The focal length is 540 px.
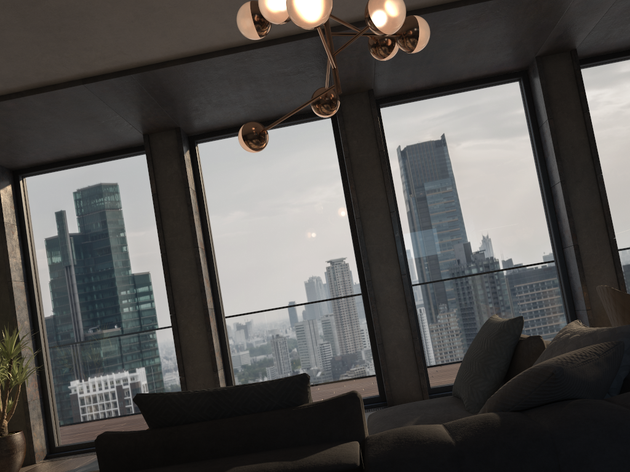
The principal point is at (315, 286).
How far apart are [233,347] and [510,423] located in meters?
4.38

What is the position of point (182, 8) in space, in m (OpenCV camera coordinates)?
(-0.86, -1.80, 3.54)

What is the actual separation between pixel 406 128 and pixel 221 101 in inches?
72.7

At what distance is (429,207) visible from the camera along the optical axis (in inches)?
212

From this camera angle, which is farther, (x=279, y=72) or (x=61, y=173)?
(x=61, y=173)

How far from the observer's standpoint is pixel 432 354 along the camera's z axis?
17.4ft

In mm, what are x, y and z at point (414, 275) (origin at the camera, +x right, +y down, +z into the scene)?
(980, -100, 5359)

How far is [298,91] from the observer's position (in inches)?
195

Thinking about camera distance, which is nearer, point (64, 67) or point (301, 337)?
point (64, 67)

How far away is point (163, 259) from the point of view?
5266 mm

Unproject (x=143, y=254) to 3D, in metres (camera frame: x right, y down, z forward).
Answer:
(-1.77, -0.32, 5.60)

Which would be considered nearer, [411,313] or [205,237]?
[411,313]

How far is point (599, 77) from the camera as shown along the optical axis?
5.32 meters

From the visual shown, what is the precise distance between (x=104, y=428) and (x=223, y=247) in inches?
86.7

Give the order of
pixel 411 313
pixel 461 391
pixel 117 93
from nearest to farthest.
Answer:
1. pixel 461 391
2. pixel 117 93
3. pixel 411 313

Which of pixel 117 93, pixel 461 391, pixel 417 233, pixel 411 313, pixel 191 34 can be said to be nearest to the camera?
pixel 461 391

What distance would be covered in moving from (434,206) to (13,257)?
4245 millimetres

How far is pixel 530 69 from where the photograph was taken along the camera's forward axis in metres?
5.24

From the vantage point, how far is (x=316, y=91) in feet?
11.5

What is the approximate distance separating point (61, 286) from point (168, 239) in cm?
134

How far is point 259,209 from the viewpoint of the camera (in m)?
5.52

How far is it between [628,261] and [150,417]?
506cm

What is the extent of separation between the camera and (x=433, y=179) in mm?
5397
